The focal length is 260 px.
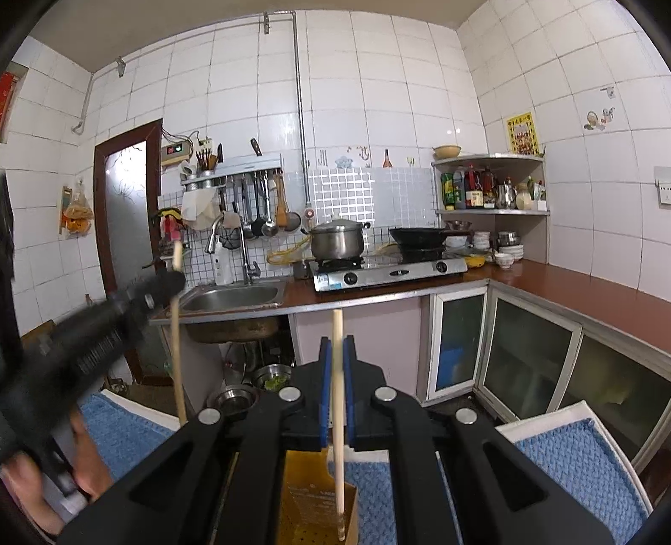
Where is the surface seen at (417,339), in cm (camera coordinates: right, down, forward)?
(38.6, 31.7, 116.1)

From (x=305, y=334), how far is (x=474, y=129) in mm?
1823

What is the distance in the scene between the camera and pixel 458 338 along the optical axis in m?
1.135

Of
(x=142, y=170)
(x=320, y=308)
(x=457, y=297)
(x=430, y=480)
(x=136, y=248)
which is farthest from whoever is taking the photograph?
(x=136, y=248)

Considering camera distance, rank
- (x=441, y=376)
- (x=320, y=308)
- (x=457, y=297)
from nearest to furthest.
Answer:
(x=320, y=308) < (x=457, y=297) < (x=441, y=376)

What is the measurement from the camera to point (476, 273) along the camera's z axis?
3.854ft

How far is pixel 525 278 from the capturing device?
1.010 metres

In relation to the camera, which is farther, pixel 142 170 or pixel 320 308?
pixel 142 170

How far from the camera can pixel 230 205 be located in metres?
1.375

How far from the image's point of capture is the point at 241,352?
4.717 ft

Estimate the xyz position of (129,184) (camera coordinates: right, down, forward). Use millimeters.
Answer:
(-1397, -600, 1285)

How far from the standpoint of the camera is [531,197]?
1158mm

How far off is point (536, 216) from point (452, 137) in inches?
30.86

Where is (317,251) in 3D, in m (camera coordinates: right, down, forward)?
(-0.082, -0.094, 1.185)

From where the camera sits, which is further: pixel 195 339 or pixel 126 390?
pixel 126 390

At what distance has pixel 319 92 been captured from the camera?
1.342 meters

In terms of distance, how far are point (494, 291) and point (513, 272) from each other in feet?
0.762

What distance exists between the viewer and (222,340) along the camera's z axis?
3.413ft

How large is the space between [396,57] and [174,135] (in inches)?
62.87

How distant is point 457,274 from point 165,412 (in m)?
1.938

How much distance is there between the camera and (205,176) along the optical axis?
1.259 m

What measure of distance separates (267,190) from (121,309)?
1.389 metres

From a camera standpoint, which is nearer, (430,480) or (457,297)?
(430,480)
